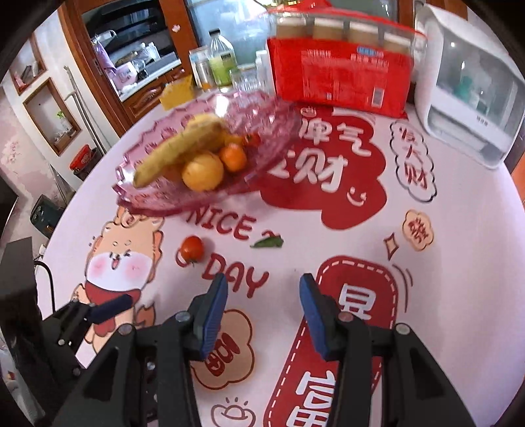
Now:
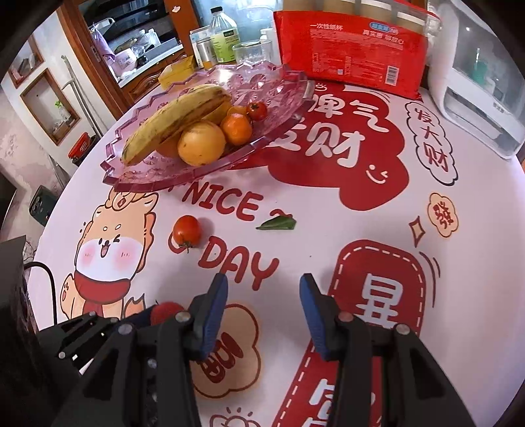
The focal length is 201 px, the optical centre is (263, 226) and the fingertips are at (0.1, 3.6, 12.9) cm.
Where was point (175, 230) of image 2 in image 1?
[182, 248]
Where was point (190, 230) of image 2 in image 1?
[195, 248]
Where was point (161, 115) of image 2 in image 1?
[168, 147]
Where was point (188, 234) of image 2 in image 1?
[193, 251]
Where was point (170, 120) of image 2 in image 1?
[176, 152]
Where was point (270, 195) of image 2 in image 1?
[262, 218]
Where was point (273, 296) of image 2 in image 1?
[264, 302]
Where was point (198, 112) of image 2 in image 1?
[199, 144]
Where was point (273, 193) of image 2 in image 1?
[265, 216]
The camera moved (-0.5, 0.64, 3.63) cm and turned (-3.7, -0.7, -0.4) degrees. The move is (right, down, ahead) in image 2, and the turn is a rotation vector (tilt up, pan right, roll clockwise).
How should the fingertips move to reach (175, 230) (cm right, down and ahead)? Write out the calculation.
Match in image 1: (182, 248)
Lens distortion: small
Without the rotation = (182, 248) rotated by (3.7, 0.7, 0.4) degrees = (185, 234)
Shift in x = 185 - 175 = 10 px
Pixels from centre = 185 - 263 = -78 px
Depth = (focal length × move right - pixels from centre × move ahead) / shift = (201 × (-0.5) - (-78) × 3.63) / 10 = (-100.5 - (-283.14)) / 10 = 182.64 / 10 = 18.3 cm
Right of the camera ≈ -8.6 cm
Down from the camera ≈ 0.4 cm
From the fingertips = (right, down, depth) - fingertips = (-8.6, 0.4, 18.3) - (0.1, 3.6, 12.9) = (-8.7, -3.2, 5.4) cm
Would closing now pinch that exact spot? no
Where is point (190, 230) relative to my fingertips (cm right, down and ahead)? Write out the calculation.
Match in image 1: (195, 248)
Lens distortion: small
Without the rotation = (195, 248) rotated by (3.7, 0.7, 0.4) degrees = (198, 234)
Shift in x = 198 - 190 = 8 px, too small to triangulate
Estimated depth ≈ 17.1 cm
Right of the camera ≈ -6.5 cm
Down from the camera ≈ 0.4 cm
From the fingertips = (right, down, depth) - fingertips = (-6.5, 0.4, 17.1) - (0.1, 3.6, 12.9) = (-6.6, -3.2, 4.2) cm
Would closing now pinch that exact spot? no
